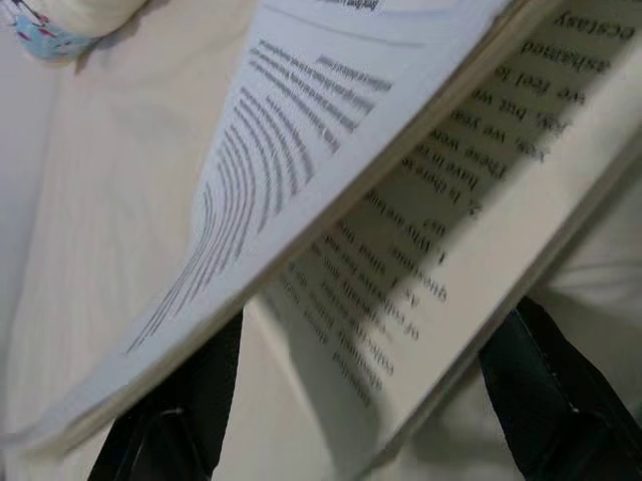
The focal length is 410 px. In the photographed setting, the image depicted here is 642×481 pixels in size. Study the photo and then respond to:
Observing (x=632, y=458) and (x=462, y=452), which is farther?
(x=462, y=452)

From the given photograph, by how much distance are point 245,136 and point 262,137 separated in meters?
0.016

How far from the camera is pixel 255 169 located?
133 millimetres

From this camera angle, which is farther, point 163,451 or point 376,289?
point 376,289

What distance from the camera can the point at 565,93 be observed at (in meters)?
0.075

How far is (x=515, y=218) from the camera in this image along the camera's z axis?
0.076 m

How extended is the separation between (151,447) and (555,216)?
0.256ft

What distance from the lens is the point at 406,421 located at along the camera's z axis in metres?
0.088

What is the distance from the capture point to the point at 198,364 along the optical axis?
70mm

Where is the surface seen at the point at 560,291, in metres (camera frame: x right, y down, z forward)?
(0.053, 0.012, 0.089)

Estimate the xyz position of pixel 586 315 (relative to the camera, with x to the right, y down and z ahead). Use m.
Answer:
(0.058, 0.017, 0.087)

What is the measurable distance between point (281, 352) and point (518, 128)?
8.9cm

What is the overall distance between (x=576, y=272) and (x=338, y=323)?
0.187ft

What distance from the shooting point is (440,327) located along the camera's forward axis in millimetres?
83

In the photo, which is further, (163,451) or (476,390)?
(476,390)

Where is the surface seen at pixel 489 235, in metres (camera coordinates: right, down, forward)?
(0.033, 0.000, 0.078)

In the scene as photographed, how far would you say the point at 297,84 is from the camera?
12.7cm

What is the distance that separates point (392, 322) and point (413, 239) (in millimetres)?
20

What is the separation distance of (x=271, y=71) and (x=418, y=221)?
0.293ft

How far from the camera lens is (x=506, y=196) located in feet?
0.254

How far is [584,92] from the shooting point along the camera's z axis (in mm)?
72
